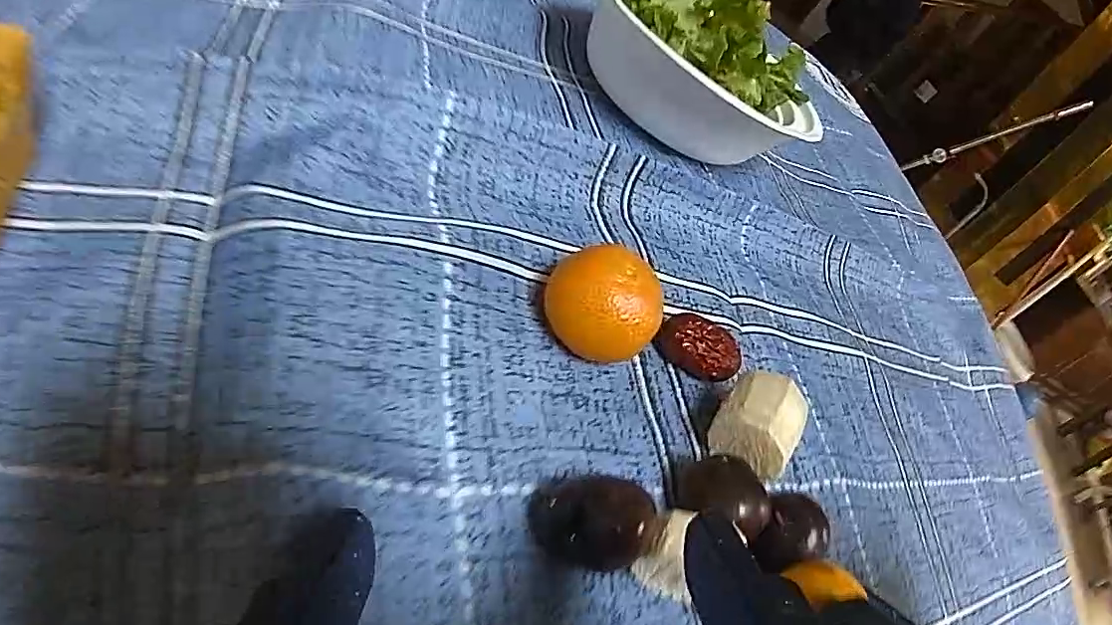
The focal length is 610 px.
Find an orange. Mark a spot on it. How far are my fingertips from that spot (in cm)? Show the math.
Where the fingertips would meet: pixel (529, 518), depth ≈ 13.1 cm
Orange: pixel (601, 294), depth ≈ 17.3 cm
Forward = object depth - fingertip depth = 17.3 - 13.1 = 4.2 cm
Right of the fingertips ≈ 2.0 cm
Down from the fingertips ≈ -5.3 cm
Straight-line distance = √(forward² + right² + down²) = √(4.2² + 2.0² + (-5.3)²) = 7.1 cm
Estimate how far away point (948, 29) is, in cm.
237.7
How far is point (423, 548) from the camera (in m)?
0.14
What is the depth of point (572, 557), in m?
0.14
